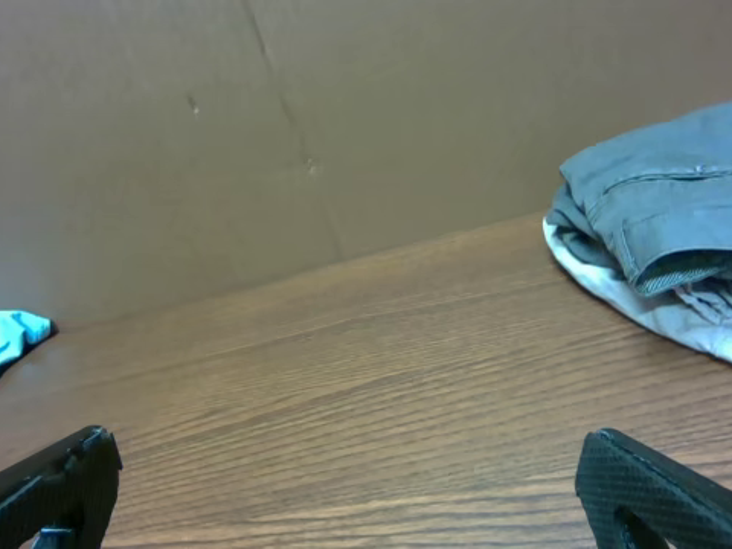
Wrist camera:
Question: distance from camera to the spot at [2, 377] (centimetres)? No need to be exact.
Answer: The spot at [2, 377] sits about 65 centimetres away.

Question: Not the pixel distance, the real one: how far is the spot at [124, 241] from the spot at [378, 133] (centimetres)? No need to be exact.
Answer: Just about 36 centimetres.

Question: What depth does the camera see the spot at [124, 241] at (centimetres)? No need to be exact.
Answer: Roughly 64 centimetres from the viewpoint.

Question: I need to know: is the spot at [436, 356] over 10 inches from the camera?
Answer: Yes.

